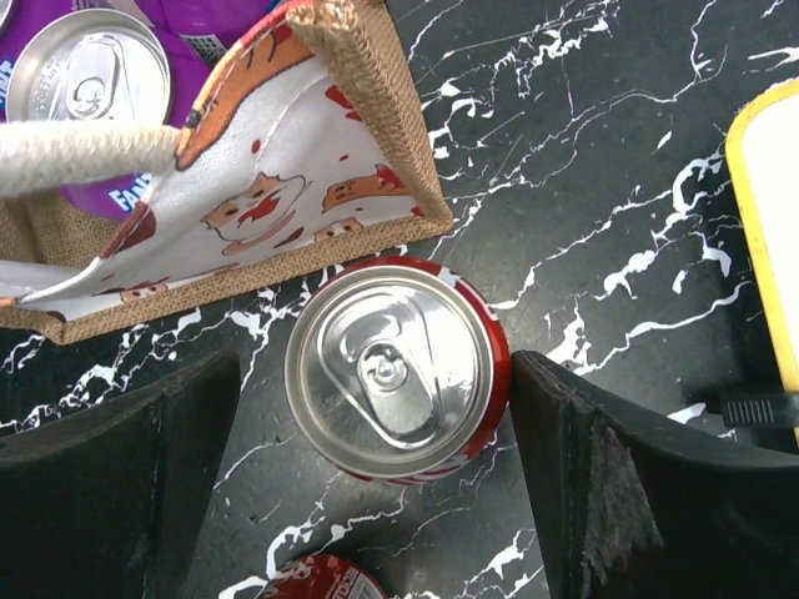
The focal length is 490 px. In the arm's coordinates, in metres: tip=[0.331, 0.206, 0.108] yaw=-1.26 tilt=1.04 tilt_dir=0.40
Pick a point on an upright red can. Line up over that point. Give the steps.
Upright red can: at (397, 373)
Going straight down, the gripper lands at: (373, 359)
Gap right in the picture ≈ 0.010 m
Gap up in the picture ≈ -0.004 m
Picture right, in the arm's axes = (cos(yaw), sin(yaw)) = (cos(-1.26), sin(-1.26)) = (0.306, -0.952)
Picture up, in the arm's axes = (-sin(yaw), cos(yaw)) = (0.952, 0.306)
Move = gap right × picture right + gap up × picture up = 0.010 × (0.306, -0.952) + (-0.004) × (0.952, 0.306) = (-0.001, -0.011) m
New position = tip + move = (0.331, 0.206) + (-0.001, -0.011) = (0.330, 0.195) m
Distance to move = √((-0.001)² + (-0.011)²) = 0.011 m
Lined up before the move (within 0.02 m)? 0.011 < 0.02, so yes
